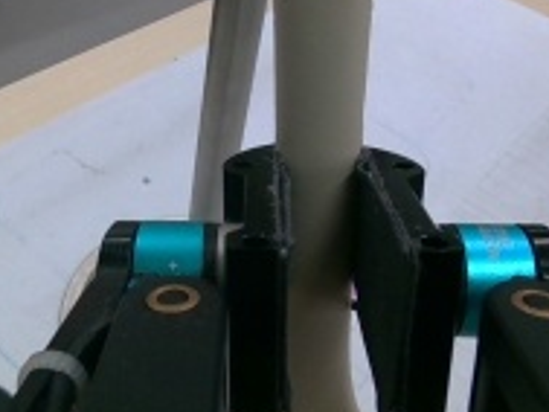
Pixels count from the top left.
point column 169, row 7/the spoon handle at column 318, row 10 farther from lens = Point column 169, row 7.
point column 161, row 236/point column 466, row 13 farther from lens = Point column 466, row 13.
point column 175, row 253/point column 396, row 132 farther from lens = Point column 396, row 132.
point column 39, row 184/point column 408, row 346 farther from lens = Point column 39, row 184.
